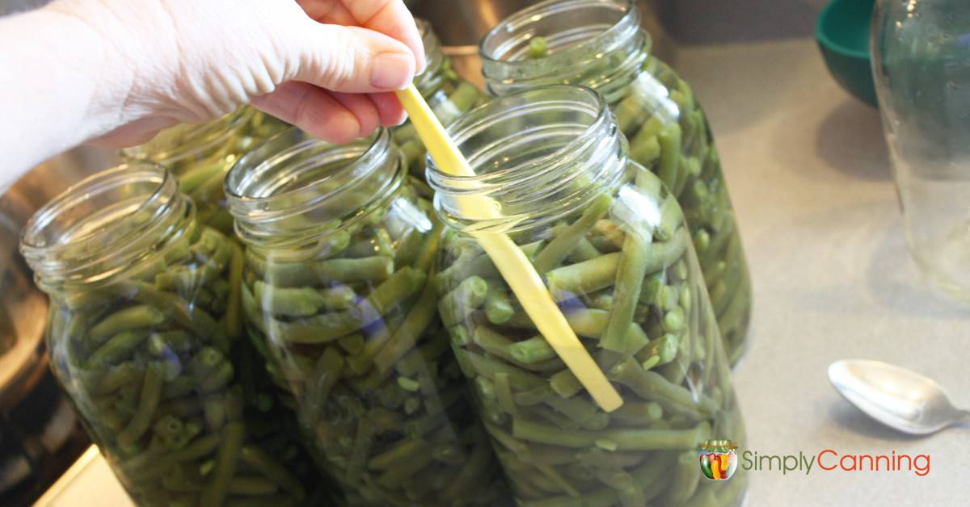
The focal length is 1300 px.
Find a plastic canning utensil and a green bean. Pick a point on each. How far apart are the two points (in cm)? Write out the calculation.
Plastic canning utensil: pixel (513, 259), depth ≈ 45.2 cm
Green bean: pixel (607, 434), depth ≈ 46.8 cm
Difference across the image ≈ 7.2 cm
Depth difference = 46.8 - 45.2 = 1.6 cm
Straight-line distance = sqrt(difference across the image^2 + depth difference^2) = sqrt(7.2^2 + 1.6^2) = 7.4 cm
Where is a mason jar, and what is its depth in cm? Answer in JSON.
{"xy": [438, 100], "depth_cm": 57.7}
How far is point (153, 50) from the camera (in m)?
0.398
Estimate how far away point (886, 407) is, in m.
0.515
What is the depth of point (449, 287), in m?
0.475
